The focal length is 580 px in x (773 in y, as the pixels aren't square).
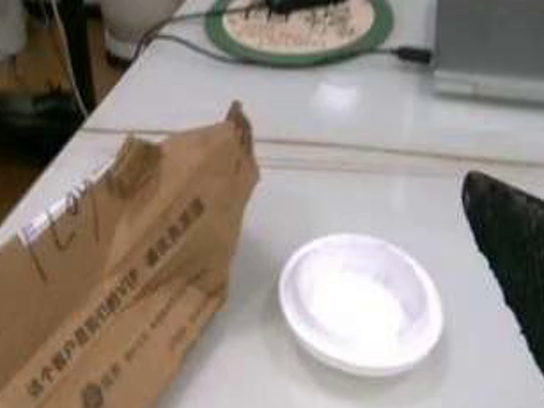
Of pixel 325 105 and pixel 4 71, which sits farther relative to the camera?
pixel 4 71

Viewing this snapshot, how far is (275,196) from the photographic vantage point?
461mm

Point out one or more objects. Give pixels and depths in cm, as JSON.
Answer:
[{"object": "brown cardboard packet", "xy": [96, 313], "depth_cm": 32.4}, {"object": "white round lid", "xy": [362, 304], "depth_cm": 37.9}]

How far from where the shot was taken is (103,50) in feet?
8.374

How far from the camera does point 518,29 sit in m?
0.617

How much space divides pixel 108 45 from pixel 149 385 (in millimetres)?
2235

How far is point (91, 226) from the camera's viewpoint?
32.5cm

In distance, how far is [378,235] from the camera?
429 millimetres

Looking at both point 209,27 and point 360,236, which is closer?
point 360,236

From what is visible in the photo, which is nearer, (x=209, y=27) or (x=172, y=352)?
(x=172, y=352)

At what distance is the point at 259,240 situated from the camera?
0.425 metres

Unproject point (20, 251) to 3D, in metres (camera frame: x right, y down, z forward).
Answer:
(-0.135, 0.020, 0.292)

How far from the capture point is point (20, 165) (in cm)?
193.8

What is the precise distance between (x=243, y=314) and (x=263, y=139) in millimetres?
173

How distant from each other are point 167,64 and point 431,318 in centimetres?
36.7

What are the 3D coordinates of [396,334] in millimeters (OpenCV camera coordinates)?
(70, 57, 364)

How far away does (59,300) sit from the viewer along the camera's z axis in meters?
0.310

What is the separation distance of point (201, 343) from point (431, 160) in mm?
236
